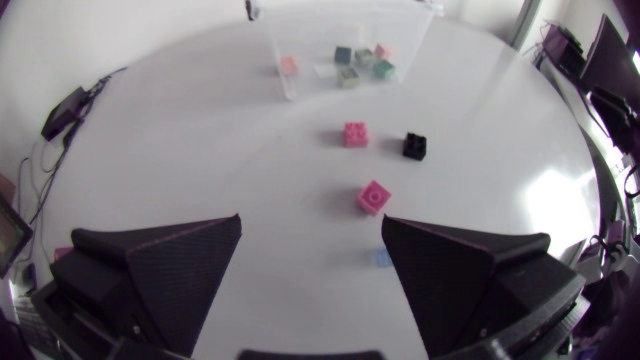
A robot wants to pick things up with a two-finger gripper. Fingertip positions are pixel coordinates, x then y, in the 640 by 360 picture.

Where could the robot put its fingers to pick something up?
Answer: [[396, 143], [429, 152]]

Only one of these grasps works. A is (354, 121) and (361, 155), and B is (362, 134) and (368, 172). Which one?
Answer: A

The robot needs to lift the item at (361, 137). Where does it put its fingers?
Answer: [[336, 138], [372, 136]]

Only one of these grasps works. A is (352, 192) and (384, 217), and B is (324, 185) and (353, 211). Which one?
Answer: A

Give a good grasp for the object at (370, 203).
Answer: [[356, 187], [387, 214]]

